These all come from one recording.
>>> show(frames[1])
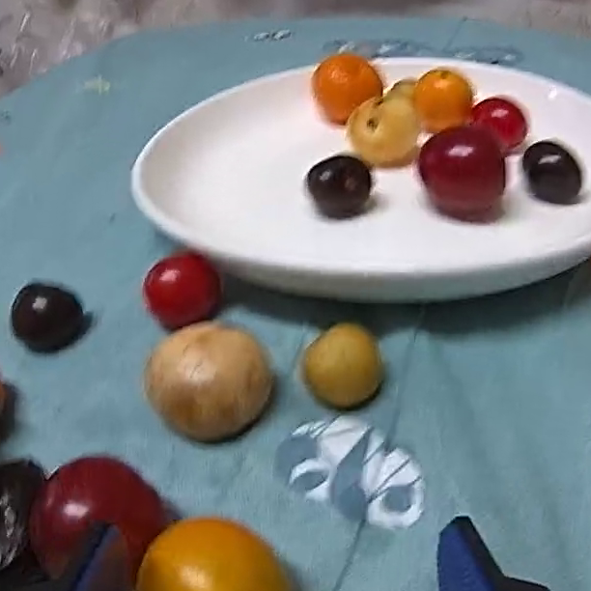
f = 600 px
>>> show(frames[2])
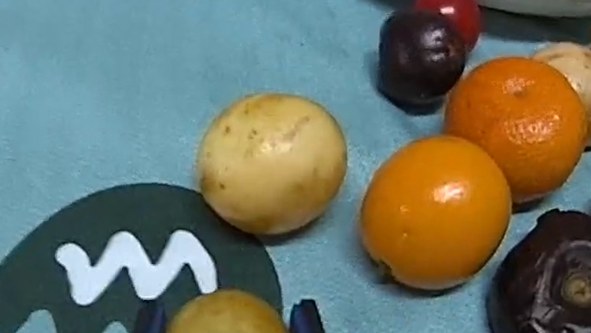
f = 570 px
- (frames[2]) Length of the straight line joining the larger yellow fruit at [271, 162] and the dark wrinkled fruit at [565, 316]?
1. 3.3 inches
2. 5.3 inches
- 1
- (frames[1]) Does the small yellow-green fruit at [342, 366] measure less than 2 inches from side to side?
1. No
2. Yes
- 2
